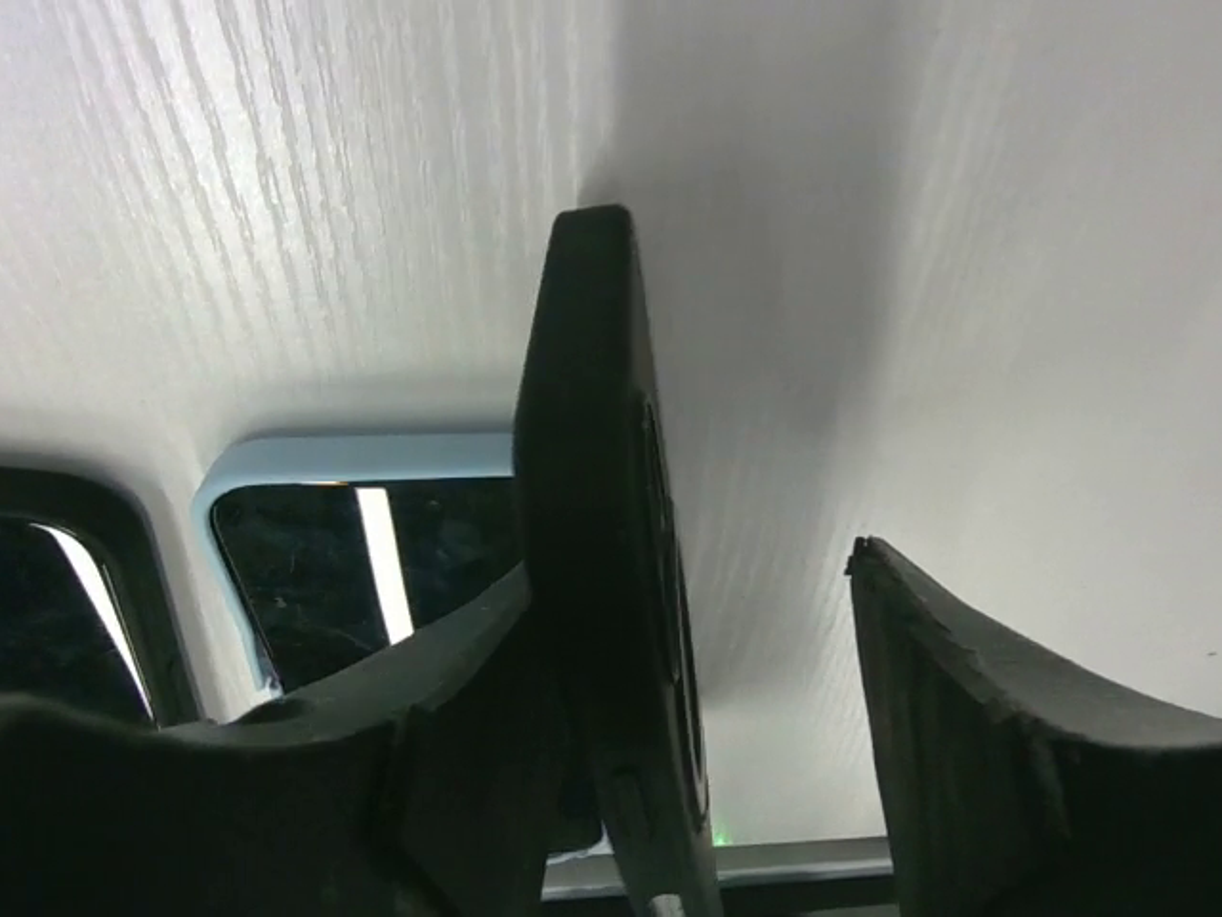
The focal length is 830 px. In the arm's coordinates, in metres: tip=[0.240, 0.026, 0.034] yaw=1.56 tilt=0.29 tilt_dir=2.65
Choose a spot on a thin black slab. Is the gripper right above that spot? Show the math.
Thin black slab: pixel (577, 383)
Where the gripper would land: (699, 461)
Error right in the image ≈ -0.019 m
Error up in the image ≈ 0.056 m
Image right, in the arm's axes = (cos(yaw), sin(yaw)) = (cos(1.56), sin(1.56)) = (0.011, 1.000)
Image up, in the arm's axes = (-sin(yaw), cos(yaw)) = (-1.000, 0.011)
Move = error right · image right + error up · image up = -0.019 · (0.011, 1.000) + 0.056 · (-1.000, 0.011) = (-0.056, -0.018) m
Target = tip + move = (0.240, 0.026) + (-0.056, -0.018) = (0.184, 0.008) m
Length of the move = √((-0.056)² + (-0.018)²) = 0.059 m
Lined up (within 0.02 m)? 0.059 ≥ 0.02, so no
